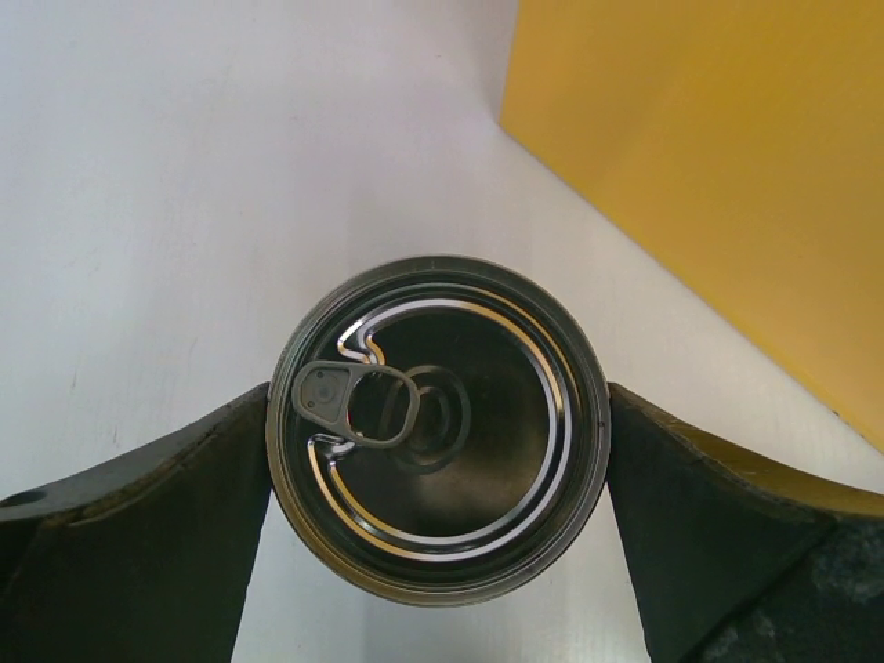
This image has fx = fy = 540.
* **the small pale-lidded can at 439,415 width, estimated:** 3in.
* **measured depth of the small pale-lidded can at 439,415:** 5in.
